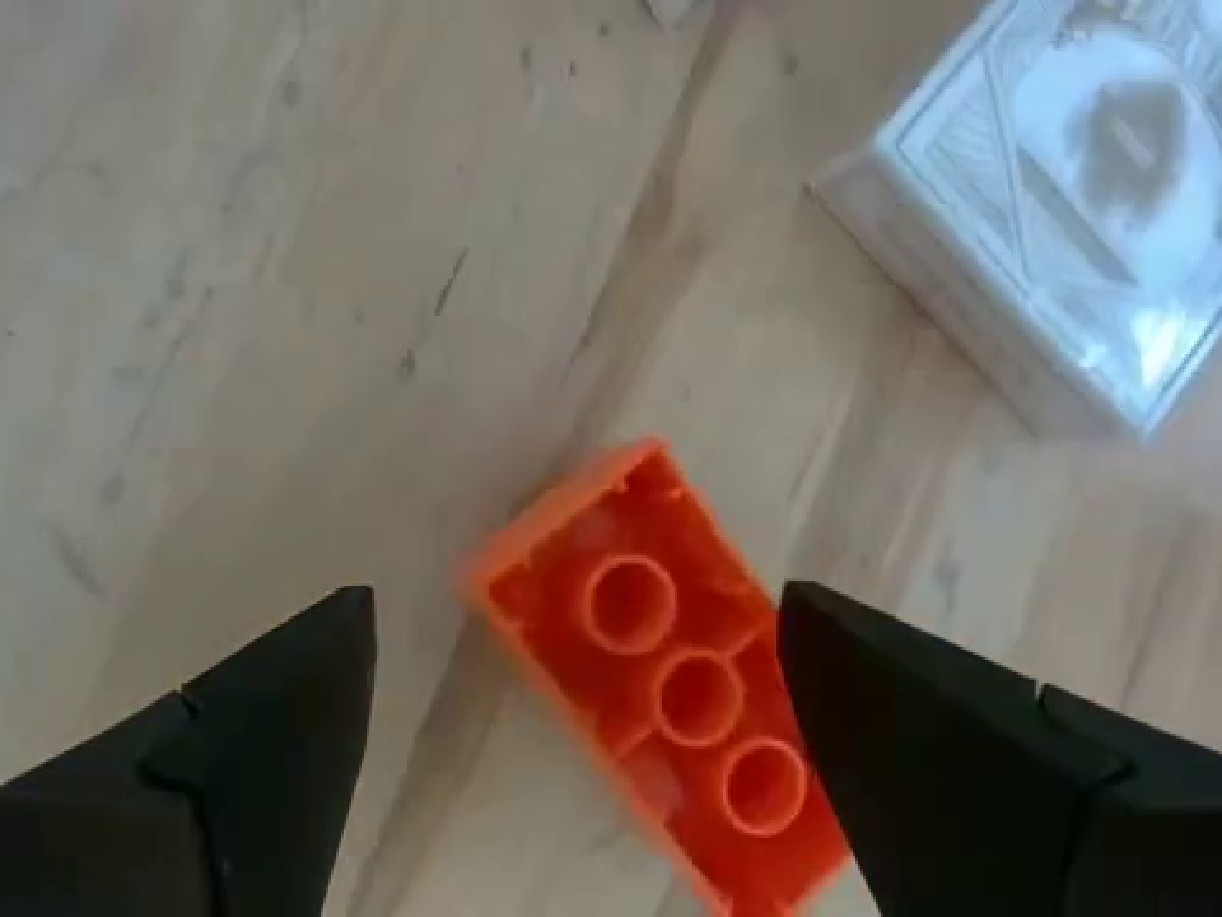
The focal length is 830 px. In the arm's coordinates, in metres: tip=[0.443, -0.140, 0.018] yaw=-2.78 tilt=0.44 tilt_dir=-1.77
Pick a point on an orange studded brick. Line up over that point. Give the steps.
Orange studded brick: at (678, 694)
Going straight down, the gripper lands at: (571, 610)
Gap right in the image ≈ 0.015 m
Gap up in the image ≈ -0.011 m
Image right, in the arm's axes = (cos(yaw), sin(yaw)) = (cos(-2.78), sin(-2.78)) = (-0.935, -0.354)
Image up, in the arm's axes = (-sin(yaw), cos(yaw)) = (0.354, -0.935)
Move = gap right * image right + gap up * image up = 0.015 * (-0.935, -0.354) + (-0.011) * (0.354, -0.935) = (-0.018, 0.005) m
Target = tip + move = (0.443, -0.140) + (-0.018, 0.005) = (0.425, -0.135) m
Distance to move = sqrt((-0.018)^2 + 0.005^2) = 0.019 m
Lined up to begin with (within 0.02 m)? 0.019 < 0.02, so yes
